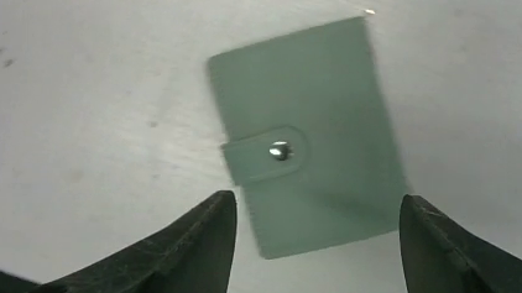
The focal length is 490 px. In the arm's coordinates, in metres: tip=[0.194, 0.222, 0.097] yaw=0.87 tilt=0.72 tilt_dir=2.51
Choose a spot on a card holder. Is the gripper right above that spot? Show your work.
Card holder: pixel (311, 137)
Where the gripper would land: (331, 149)
Gap right in the image ≈ -0.010 m
Gap up in the image ≈ 0.006 m
Image right, in the arm's axes = (cos(yaw), sin(yaw)) = (cos(0.87), sin(0.87)) = (0.645, 0.764)
Image up, in the arm's axes = (-sin(yaw), cos(yaw)) = (-0.764, 0.645)
Move = gap right × image right + gap up × image up = -0.010 × (0.645, 0.764) + 0.006 × (-0.764, 0.645) = (-0.011, -0.004) m
Goal = tip + move = (0.194, 0.222) + (-0.011, -0.004) = (0.183, 0.218) m
Length of the move = √((-0.011)² + (-0.004)²) = 0.012 m
Lined up (within 0.02 m)? 0.012 < 0.02, so yes
